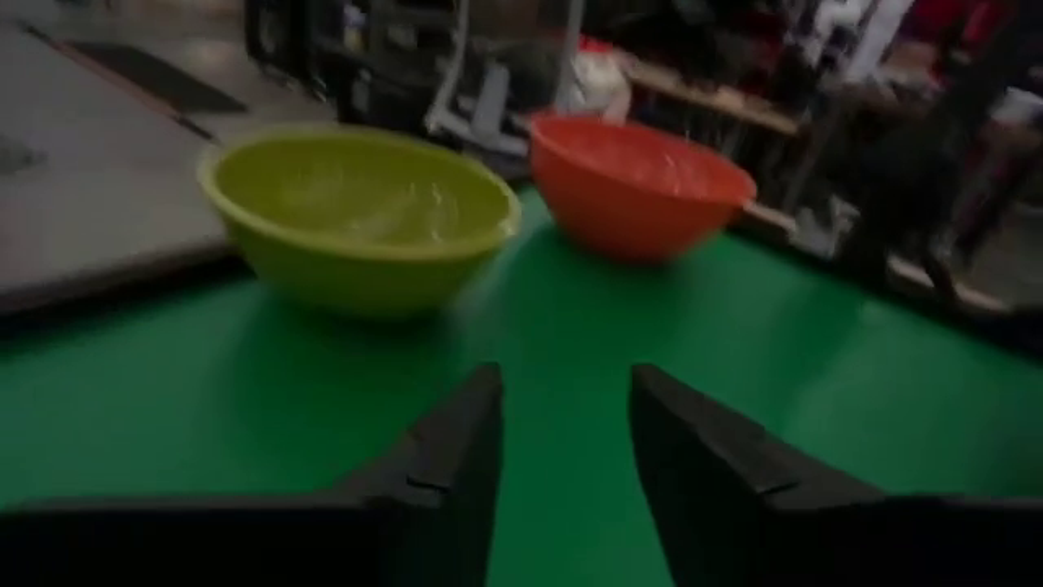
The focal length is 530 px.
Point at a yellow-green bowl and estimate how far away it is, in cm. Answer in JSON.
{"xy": [360, 214], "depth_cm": 39.2}
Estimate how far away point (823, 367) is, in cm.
42.8
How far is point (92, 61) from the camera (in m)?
3.193
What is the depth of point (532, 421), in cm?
30.3
